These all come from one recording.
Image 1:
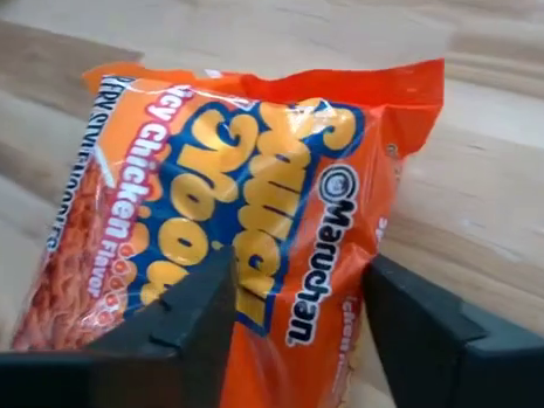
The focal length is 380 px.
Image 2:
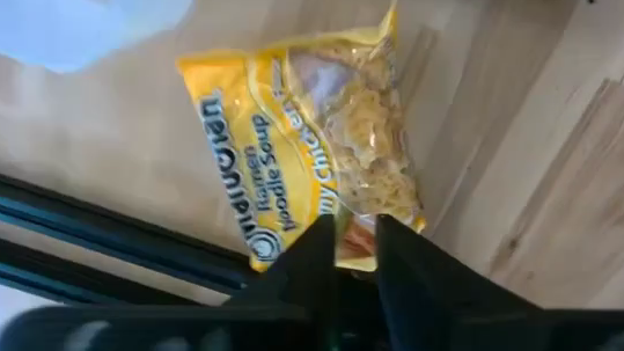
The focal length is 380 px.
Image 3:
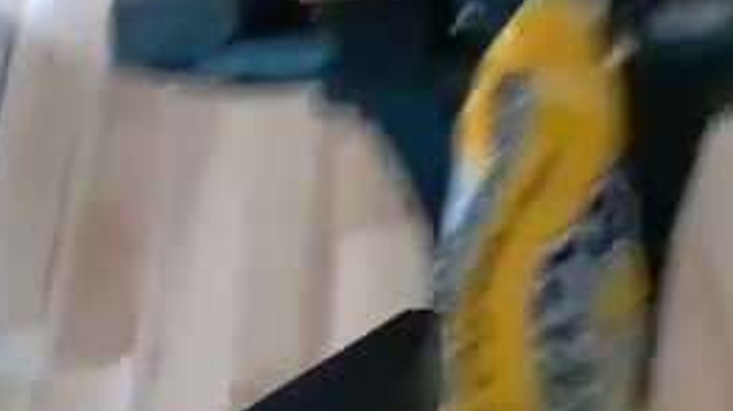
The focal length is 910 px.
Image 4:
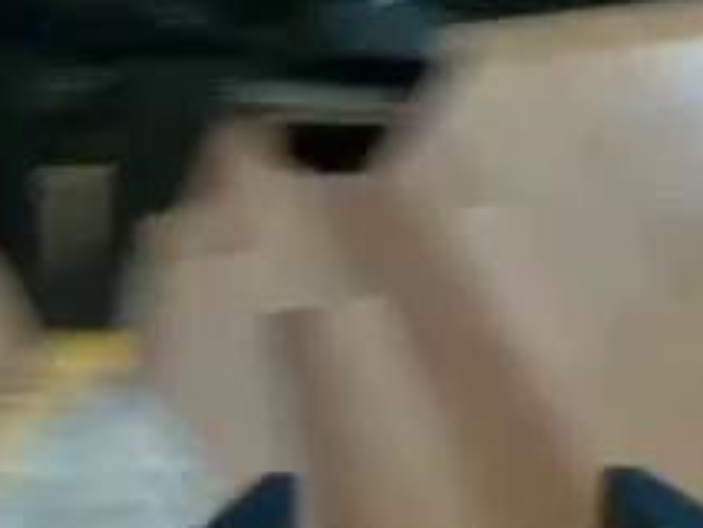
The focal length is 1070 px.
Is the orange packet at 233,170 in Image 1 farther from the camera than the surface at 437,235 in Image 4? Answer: no
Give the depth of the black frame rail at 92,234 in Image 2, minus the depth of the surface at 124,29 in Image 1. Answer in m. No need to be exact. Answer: 0.04 m
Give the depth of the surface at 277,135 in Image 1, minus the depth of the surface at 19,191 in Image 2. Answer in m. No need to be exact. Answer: -0.14 m
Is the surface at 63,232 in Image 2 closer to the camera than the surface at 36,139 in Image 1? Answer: no
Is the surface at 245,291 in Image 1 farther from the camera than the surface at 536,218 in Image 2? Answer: no
